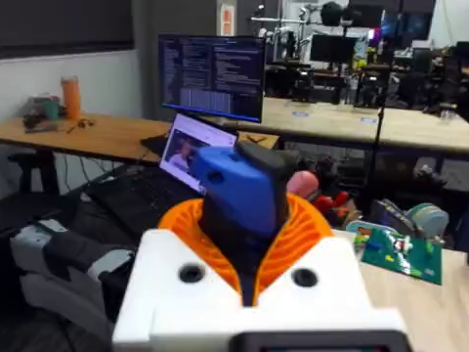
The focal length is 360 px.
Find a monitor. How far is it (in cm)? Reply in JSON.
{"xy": [211, 66], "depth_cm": 161.7}
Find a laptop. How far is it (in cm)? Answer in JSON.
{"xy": [135, 197], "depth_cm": 102.2}
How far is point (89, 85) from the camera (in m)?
2.71
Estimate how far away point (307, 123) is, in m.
2.27
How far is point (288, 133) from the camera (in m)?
2.13
